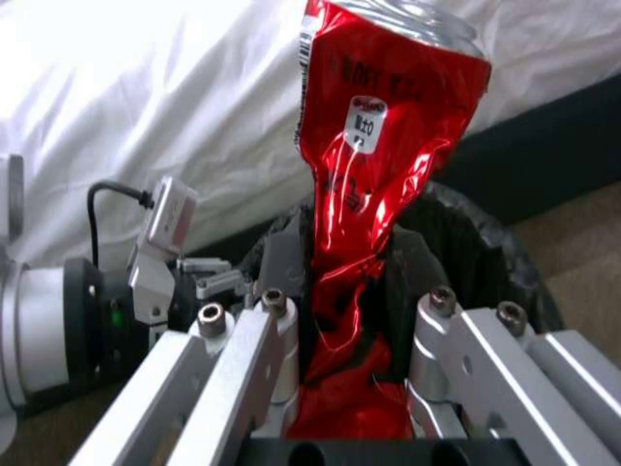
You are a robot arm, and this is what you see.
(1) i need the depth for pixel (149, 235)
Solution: Pixel (149, 235) sits about 0.225m away.
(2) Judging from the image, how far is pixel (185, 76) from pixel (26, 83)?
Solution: Just about 0.154m.
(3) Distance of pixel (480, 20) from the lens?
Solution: I'd estimate 0.296m.
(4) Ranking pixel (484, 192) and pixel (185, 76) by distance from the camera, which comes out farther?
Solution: Farther: pixel (484, 192)
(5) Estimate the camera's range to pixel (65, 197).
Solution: Depth: 0.312m.
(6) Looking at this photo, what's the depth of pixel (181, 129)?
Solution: About 0.298m from the camera.
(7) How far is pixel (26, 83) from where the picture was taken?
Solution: About 0.294m.
